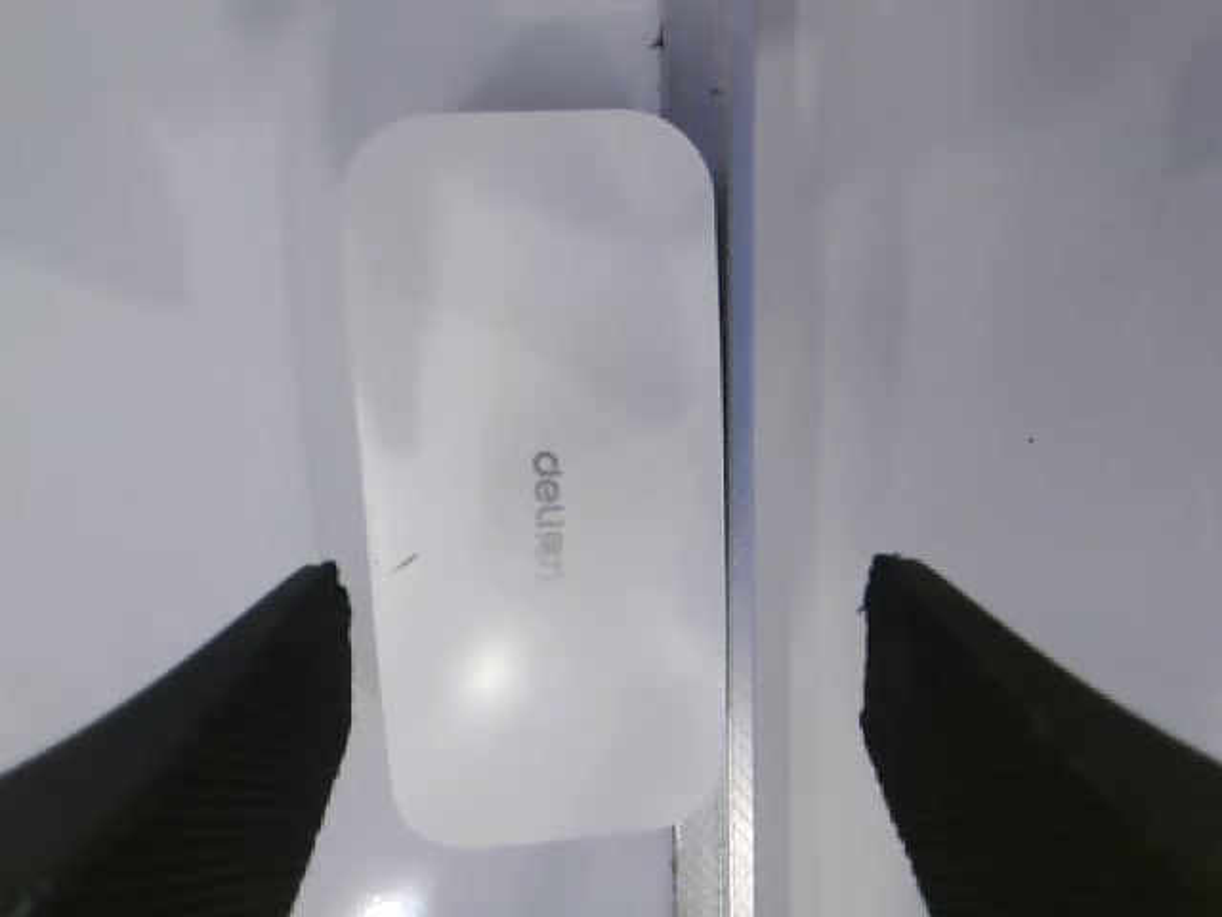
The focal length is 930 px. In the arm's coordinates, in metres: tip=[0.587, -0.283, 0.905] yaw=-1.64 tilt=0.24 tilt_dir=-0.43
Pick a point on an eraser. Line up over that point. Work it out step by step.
Eraser: pixel (535, 478)
Where the gripper would land: (582, 530)
Error right in the picture ~ -0.008 m
Error up in the picture ~ 0.008 m
Picture right, in the arm's axes = (cos(yaw), sin(yaw)) = (cos(-1.64), sin(-1.64)) = (-0.069, -0.998)
Picture up, in the arm's axes = (-sin(yaw), cos(yaw)) = (0.998, -0.069)
Move = error right * picture right + error up * picture up = -0.008 * (-0.069, -0.998) + 0.008 * (0.998, -0.069) = (0.009, 0.007) m
Target = tip + move = (0.587, -0.283) + (0.009, 0.007) = (0.596, -0.276) m
Length of the move = sqrt(0.009**2 + 0.007**2) = 0.011 m
Already lined up (within 0.02 m)? 0.011 < 0.02, so yes
